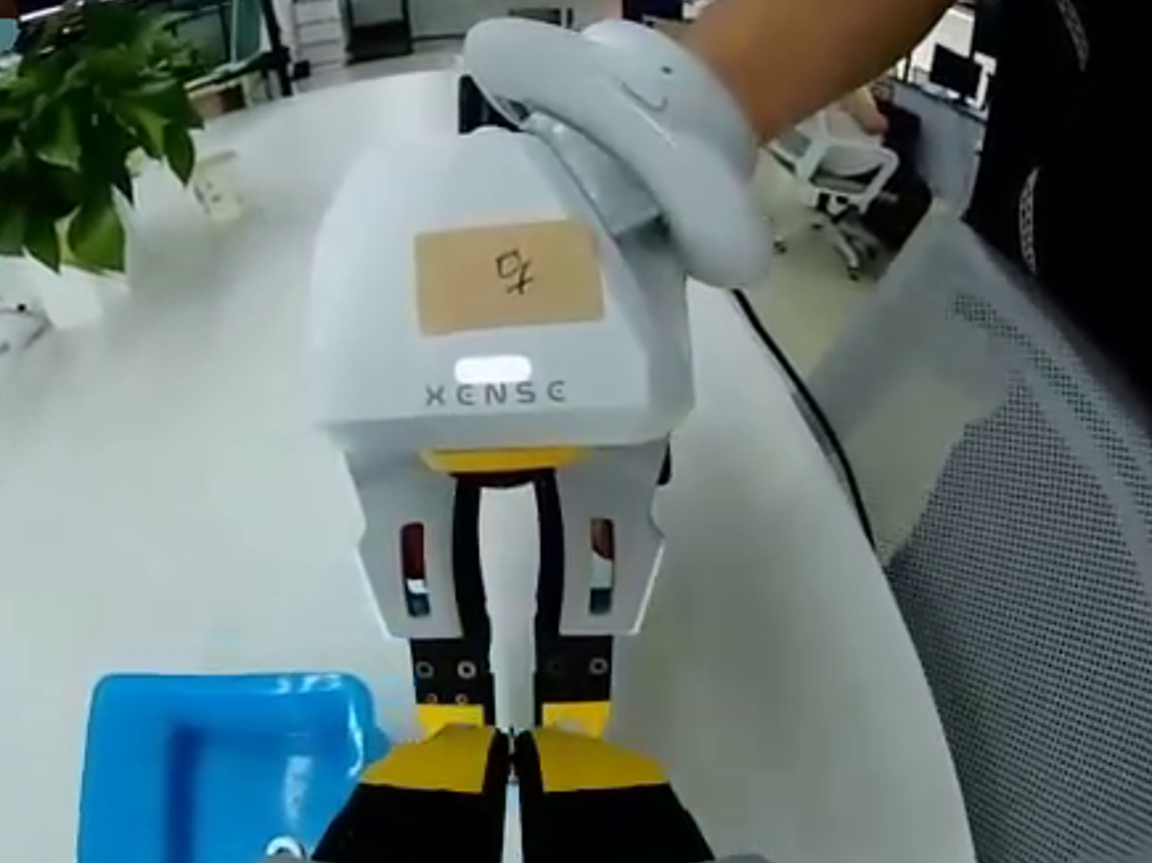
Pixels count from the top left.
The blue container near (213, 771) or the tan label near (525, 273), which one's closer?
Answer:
The tan label.
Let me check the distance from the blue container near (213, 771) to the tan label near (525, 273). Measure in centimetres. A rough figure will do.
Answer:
~24 centimetres.
